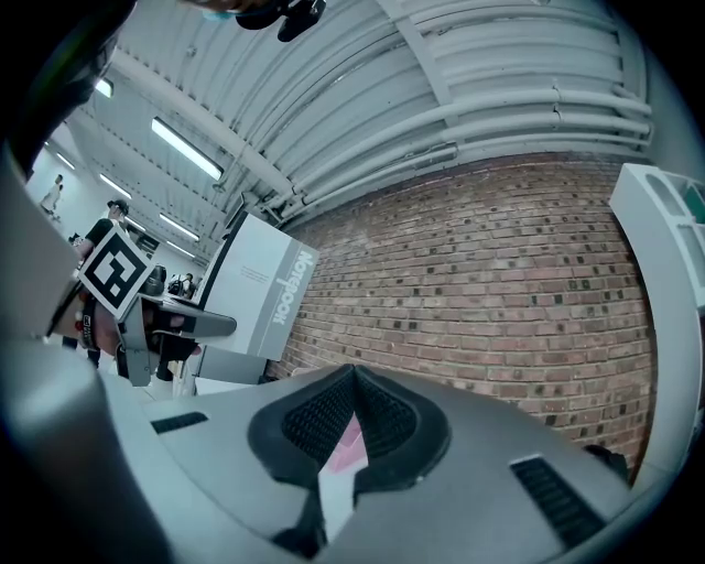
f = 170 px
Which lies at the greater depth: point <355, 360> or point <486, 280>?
Point <355, 360>.

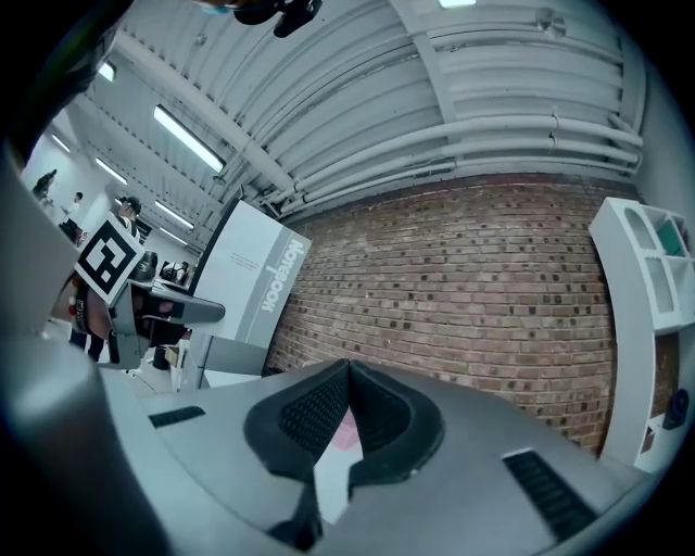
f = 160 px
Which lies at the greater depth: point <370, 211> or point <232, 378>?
Point <370, 211>.

